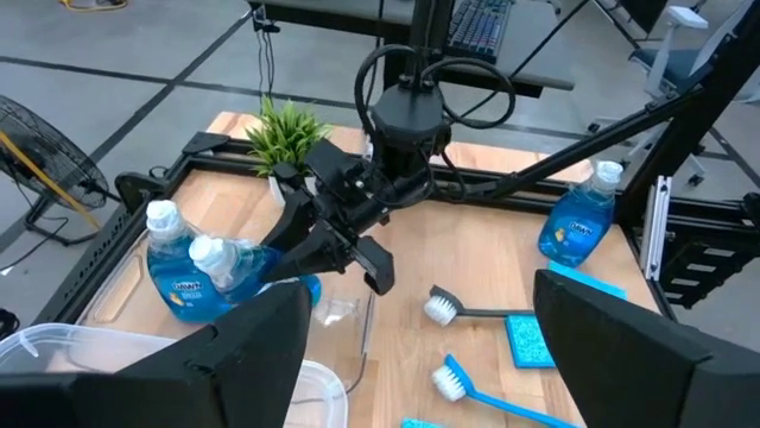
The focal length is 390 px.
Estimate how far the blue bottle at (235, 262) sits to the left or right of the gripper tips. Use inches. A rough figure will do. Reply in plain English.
The left/right gap between the gripper fingers and the blue bottle at (235, 262) measures 5 inches to the left.

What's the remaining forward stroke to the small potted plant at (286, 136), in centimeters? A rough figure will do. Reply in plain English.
Counting only the direction the gripper points, the small potted plant at (286, 136) is ahead of the jaw tips by 43 centimeters.

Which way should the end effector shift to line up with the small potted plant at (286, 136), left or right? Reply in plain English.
To reach the small potted plant at (286, 136), the hand has to go left.

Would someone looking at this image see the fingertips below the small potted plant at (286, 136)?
Yes.

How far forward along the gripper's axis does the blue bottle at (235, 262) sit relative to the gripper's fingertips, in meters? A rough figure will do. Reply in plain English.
Depth-wise, along the approach, the blue bottle at (235, 262) lies in front of the fingers by 0.19 meters.

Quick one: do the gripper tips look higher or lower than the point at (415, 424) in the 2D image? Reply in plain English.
In the 2D image, the gripper tips appear higher than the point at (415, 424).

